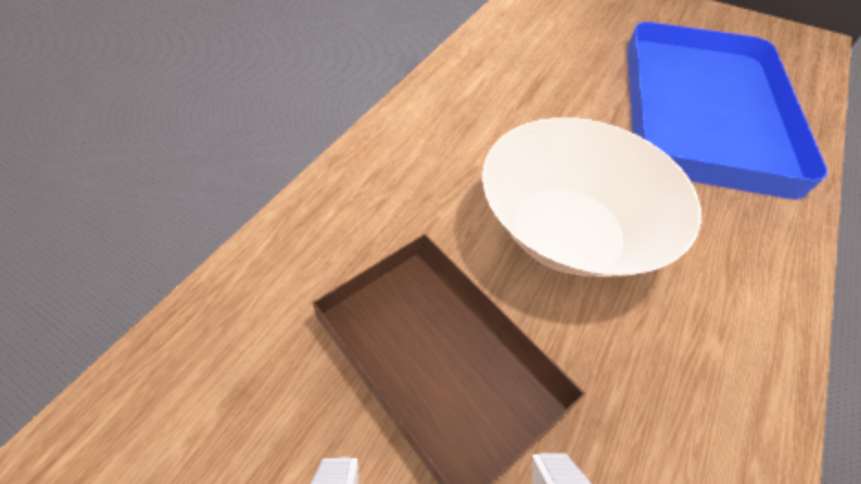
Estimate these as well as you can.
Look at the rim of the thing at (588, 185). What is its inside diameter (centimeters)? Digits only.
22.5

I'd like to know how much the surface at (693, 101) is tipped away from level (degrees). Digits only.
0

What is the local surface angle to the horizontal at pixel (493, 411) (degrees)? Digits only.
0

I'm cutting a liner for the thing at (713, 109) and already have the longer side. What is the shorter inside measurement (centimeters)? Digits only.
21.7

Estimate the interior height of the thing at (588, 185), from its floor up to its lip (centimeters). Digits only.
7.4

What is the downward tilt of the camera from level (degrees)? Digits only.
53

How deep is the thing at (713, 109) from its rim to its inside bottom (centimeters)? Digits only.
3.3

